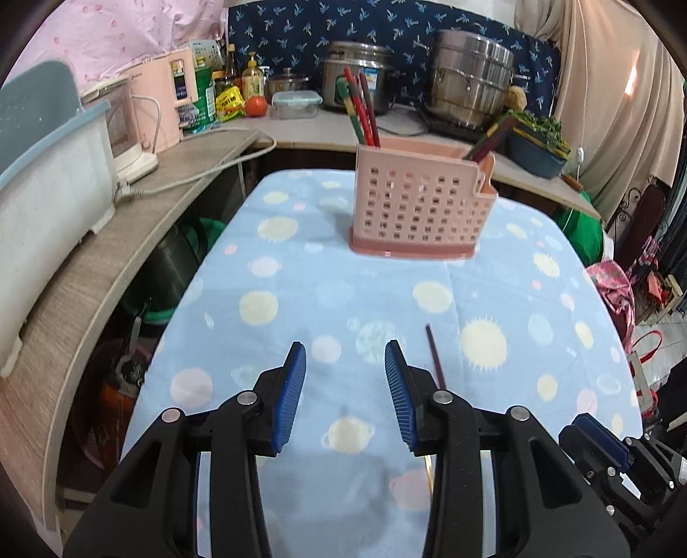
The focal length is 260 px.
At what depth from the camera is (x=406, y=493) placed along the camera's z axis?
0.160m

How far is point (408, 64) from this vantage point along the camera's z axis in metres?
0.794

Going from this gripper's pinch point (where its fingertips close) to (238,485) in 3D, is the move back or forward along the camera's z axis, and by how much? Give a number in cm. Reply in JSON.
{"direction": "back", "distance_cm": 8.8}

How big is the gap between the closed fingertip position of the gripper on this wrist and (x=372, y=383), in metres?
0.122

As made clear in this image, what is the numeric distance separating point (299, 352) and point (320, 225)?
296mm

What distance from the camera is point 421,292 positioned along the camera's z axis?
0.307 metres

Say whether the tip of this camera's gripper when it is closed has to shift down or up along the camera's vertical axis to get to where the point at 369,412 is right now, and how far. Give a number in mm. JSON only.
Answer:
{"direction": "down", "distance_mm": 84}

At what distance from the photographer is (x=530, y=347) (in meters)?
0.255

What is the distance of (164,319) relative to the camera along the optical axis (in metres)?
0.436

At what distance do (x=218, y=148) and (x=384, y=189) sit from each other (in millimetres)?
375

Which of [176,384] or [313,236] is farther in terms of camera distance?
[313,236]

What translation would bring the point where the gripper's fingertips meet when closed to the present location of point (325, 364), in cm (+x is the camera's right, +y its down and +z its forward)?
(-1.8, 4.7, 11.2)

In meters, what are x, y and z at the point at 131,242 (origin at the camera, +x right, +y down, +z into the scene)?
(-0.265, -0.045, 0.247)

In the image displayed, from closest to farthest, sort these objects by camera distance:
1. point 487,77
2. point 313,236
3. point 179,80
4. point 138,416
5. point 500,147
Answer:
point 138,416 < point 313,236 < point 179,80 < point 487,77 < point 500,147

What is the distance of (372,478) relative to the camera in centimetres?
17.1

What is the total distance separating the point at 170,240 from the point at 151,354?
9.43 inches

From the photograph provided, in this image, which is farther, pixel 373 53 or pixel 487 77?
pixel 373 53

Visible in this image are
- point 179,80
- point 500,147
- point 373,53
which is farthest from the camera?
point 500,147

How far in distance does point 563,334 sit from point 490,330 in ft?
0.431

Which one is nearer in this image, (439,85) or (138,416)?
(138,416)

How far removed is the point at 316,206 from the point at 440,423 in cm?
39.9

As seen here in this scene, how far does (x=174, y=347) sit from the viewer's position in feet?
0.774

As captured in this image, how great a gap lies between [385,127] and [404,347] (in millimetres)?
647

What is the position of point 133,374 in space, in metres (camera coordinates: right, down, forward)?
(-0.439, 0.200, 0.389)

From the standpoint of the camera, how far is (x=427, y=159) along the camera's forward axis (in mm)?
245

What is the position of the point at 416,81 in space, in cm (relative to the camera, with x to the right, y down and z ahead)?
(30.6, -83.5, 86.3)

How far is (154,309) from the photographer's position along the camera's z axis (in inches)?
17.30
